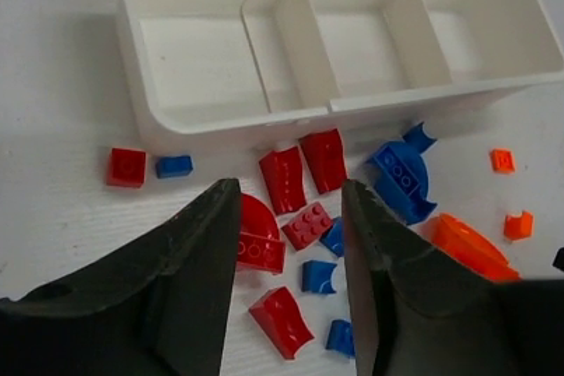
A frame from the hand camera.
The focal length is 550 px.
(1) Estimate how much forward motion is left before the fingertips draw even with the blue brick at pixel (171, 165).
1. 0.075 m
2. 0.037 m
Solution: 1
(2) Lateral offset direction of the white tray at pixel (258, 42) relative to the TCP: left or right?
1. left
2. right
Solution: 1
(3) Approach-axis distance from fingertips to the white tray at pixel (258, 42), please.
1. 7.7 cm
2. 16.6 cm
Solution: 2
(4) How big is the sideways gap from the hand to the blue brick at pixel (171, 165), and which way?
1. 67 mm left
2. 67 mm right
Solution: 1
